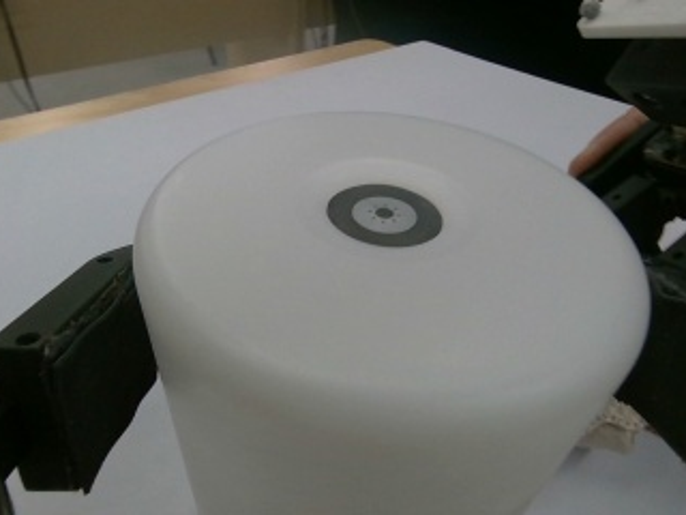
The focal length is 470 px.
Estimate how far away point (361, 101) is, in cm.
42.0
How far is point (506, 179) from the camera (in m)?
0.078
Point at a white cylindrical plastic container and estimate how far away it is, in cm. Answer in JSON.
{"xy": [393, 322], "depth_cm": 5.4}
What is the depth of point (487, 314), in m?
0.056
